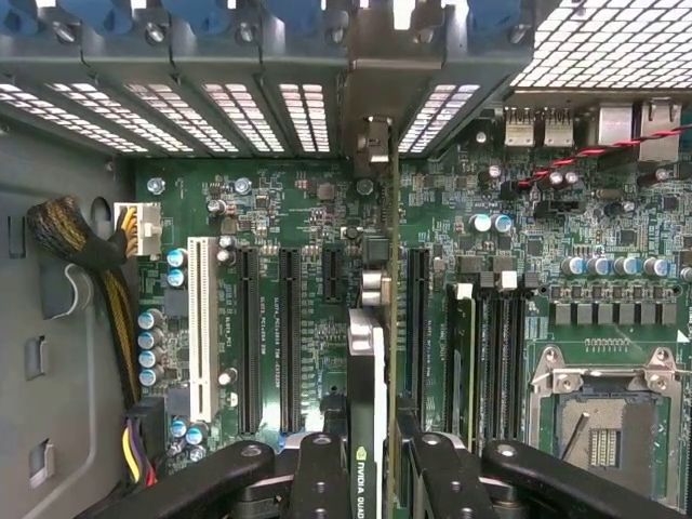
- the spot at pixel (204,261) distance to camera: 20 cm
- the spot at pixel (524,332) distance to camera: 21 cm
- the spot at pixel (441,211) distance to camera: 21 cm
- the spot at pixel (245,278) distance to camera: 20 cm
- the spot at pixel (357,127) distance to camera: 15 cm
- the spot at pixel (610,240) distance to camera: 21 cm
